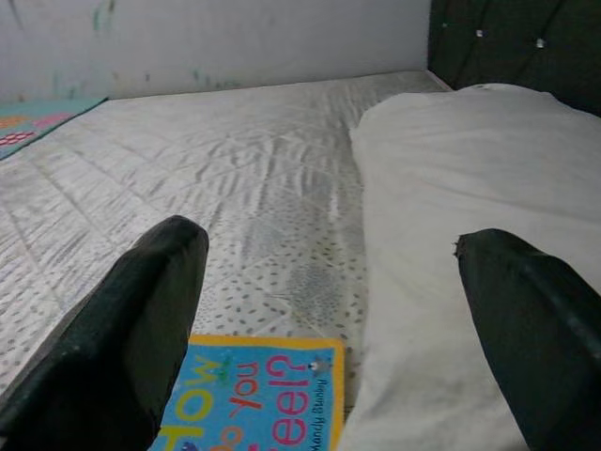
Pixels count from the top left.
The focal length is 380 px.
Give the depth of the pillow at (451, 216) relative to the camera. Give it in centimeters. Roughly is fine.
32 cm

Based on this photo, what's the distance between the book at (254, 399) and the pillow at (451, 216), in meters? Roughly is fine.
0.24 m

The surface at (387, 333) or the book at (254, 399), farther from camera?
the book at (254, 399)

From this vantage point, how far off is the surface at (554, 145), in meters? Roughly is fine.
0.36 m

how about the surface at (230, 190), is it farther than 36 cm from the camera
yes

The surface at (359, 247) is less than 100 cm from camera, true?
yes

